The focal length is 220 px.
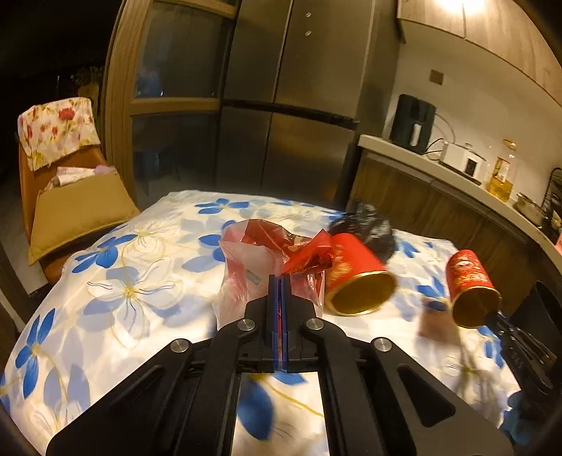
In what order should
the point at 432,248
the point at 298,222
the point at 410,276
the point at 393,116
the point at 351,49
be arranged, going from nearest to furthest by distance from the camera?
1. the point at 410,276
2. the point at 298,222
3. the point at 432,248
4. the point at 351,49
5. the point at 393,116

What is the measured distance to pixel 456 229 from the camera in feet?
2.246

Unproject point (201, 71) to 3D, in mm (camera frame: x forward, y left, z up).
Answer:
(881, 422, 852)

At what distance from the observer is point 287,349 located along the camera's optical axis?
7.1 centimetres

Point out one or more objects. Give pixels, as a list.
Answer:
- clear-and-red plastic bag [260, 267]

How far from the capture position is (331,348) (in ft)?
0.215

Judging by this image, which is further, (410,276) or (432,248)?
(432,248)

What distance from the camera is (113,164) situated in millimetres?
708

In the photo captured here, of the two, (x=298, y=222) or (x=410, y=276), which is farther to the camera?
(x=298, y=222)

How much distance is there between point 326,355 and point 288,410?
10.6 cm

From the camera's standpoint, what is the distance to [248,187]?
3.508 feet

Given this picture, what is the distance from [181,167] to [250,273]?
3.752 feet

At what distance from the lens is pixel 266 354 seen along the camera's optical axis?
0.069 metres

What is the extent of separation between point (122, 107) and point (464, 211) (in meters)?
1.475

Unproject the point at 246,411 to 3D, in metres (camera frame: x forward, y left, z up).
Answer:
(0.112, 0.024, -0.130)

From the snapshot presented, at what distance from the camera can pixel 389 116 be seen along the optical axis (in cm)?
113.3

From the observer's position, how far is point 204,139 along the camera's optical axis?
1.107 meters

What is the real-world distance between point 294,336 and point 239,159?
1.059 metres
